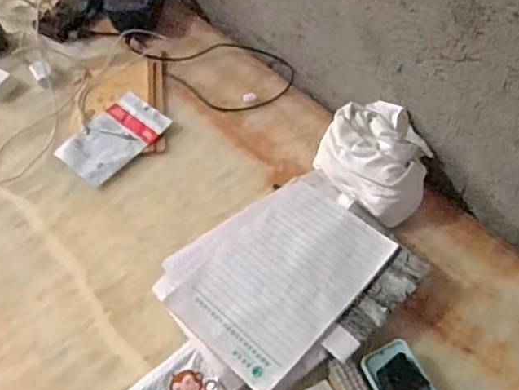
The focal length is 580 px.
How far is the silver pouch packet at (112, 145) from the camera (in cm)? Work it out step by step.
Opposite edges: (73, 171), (150, 105)
True span ~ 16.8 cm
Span in the image = sqrt((150 - 73)**2 + (171 - 105)**2) = 101 px
Distance from the camera = focal length * true span / span in the image = 580 * 16.8 / 101 = 96.5 cm
